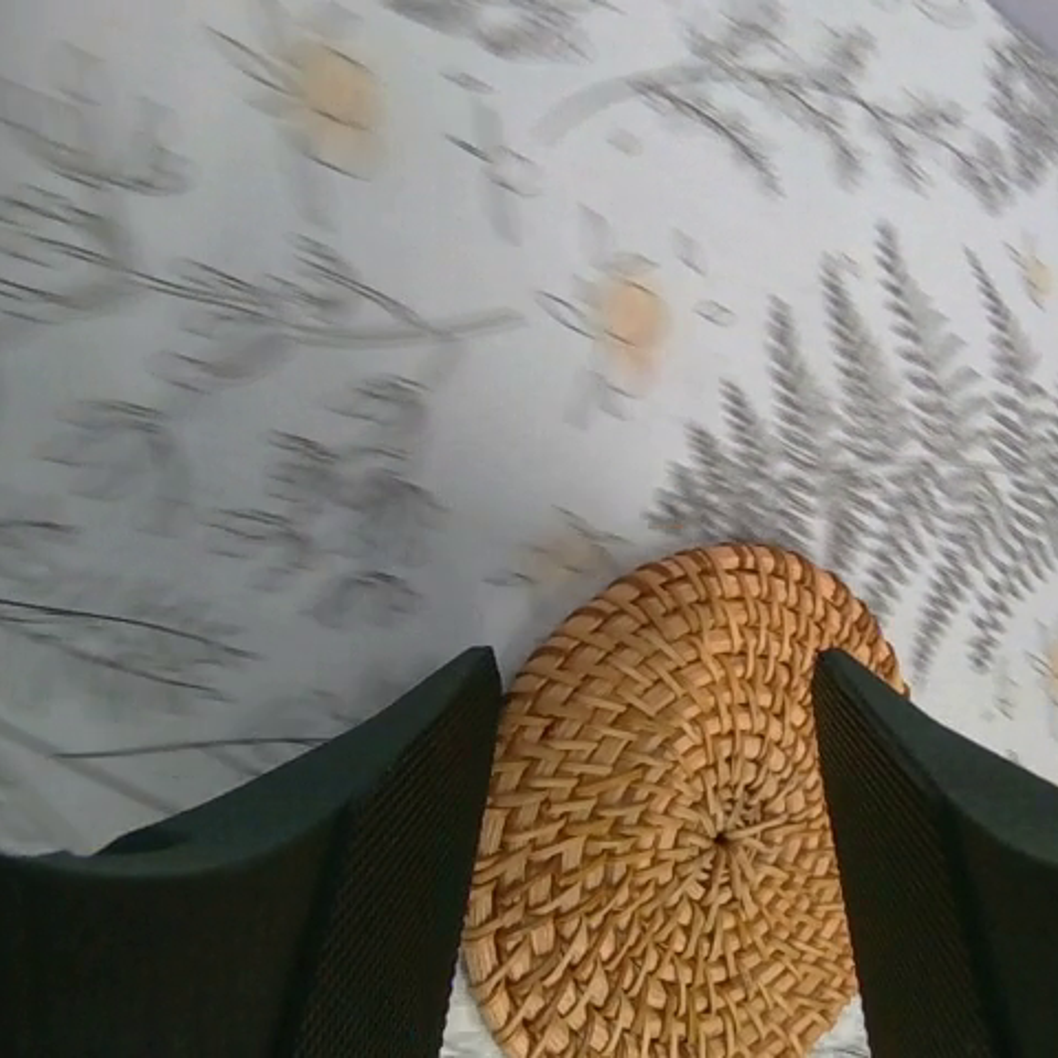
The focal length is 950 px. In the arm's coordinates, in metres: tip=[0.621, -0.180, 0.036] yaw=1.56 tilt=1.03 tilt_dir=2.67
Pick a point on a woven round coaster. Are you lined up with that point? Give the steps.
Woven round coaster: at (655, 924)
Where the gripper would land, going straight down: (601, 649)
Error right in the image ≈ 0.011 m
Error up in the image ≈ -0.049 m
Image right, in the arm's axes = (cos(yaw), sin(yaw)) = (cos(1.56), sin(1.56)) = (0.011, 1.000)
Image up, in the arm's axes = (-sin(yaw), cos(yaw)) = (-1.000, 0.011)
Move = error right * image right + error up * image up = 0.011 * (0.011, 1.000) + (-0.049) * (-1.000, 0.011) = (0.049, 0.010) m
Goal = tip + move = (0.621, -0.180) + (0.049, 0.010) = (0.670, -0.170) m
Length of the move = sqrt(0.049^2 + 0.010^2) = 0.050 m
Lined up (within 0.02 m)? 0.050 >= 0.02, so no
